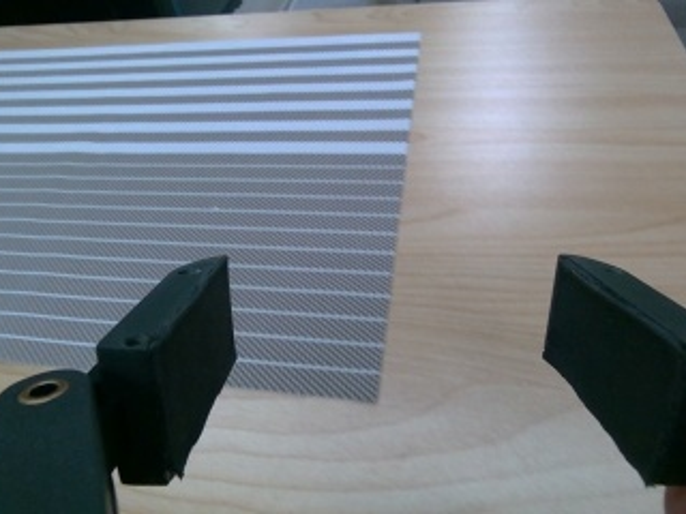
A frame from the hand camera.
The vector from the mat at 157,174 to pixel 279,343 has a length of 15 cm.
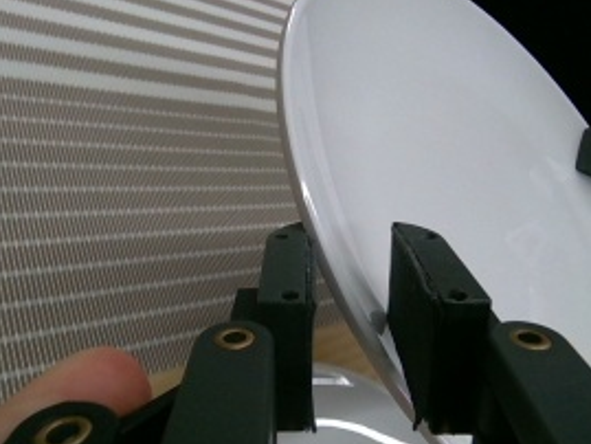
The vector from the plate at 460,159 to pixel 286,245 has a length of 11 cm.
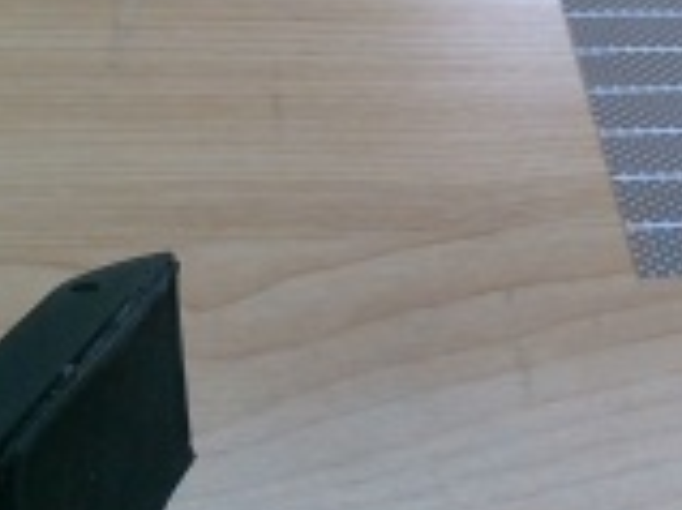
The vector from pixel 456,169 to pixel 611,203 has a length of 3 cm.
